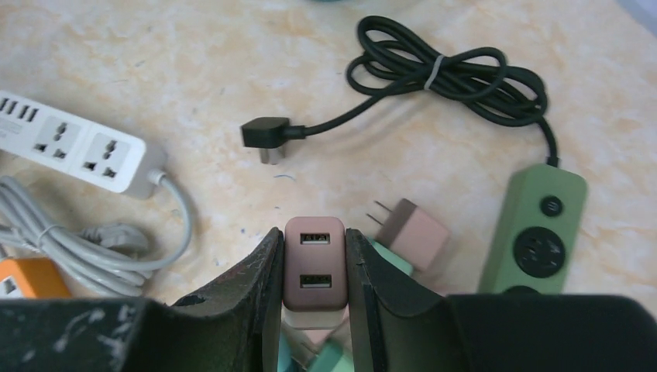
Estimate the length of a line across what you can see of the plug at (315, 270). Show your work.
Actual size ≈ 4.3 cm
Edges: (315, 217), (315, 328)
Apparent size = 328 − 217 = 111 px
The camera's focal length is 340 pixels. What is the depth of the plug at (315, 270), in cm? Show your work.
Distance = focal length × actual size ÷ apparent size = 340 × 4.3 ÷ 111 = 13.2 cm
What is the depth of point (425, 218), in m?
0.253
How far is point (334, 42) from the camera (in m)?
0.316
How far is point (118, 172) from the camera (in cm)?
27.2
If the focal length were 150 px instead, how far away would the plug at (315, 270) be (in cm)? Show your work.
Distance = focal length × actual size ÷ apparent size = 150 × 4.3 ÷ 111 = 5.8 cm
